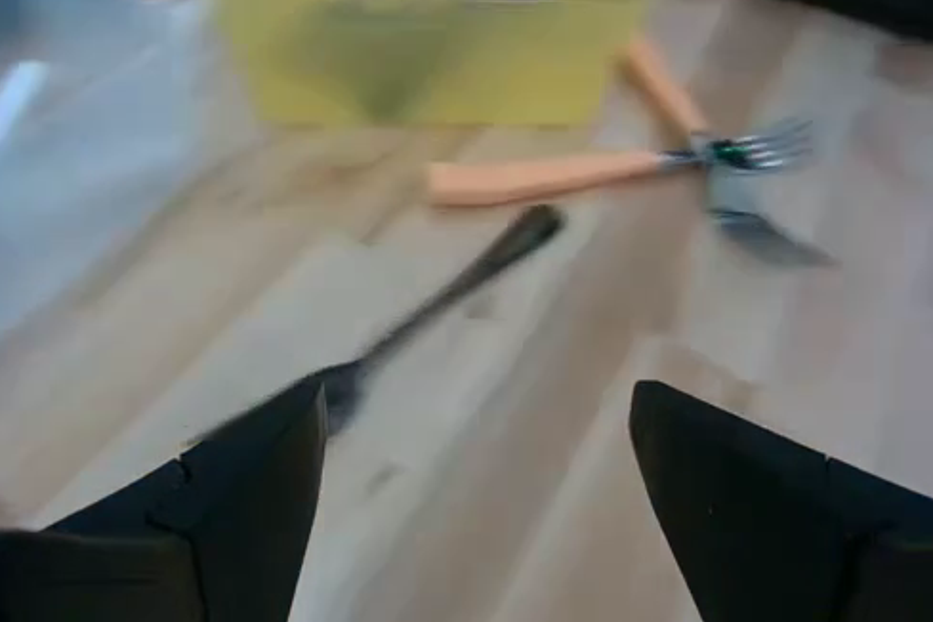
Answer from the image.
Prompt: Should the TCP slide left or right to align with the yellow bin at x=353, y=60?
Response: left

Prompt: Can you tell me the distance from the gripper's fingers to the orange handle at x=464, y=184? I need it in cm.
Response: 16.8

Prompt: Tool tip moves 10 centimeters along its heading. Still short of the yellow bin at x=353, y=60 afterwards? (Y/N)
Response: Y

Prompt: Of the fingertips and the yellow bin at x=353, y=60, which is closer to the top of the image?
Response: the yellow bin at x=353, y=60

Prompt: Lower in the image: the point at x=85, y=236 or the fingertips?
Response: the fingertips

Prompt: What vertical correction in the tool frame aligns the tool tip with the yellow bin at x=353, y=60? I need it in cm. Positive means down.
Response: -6.3

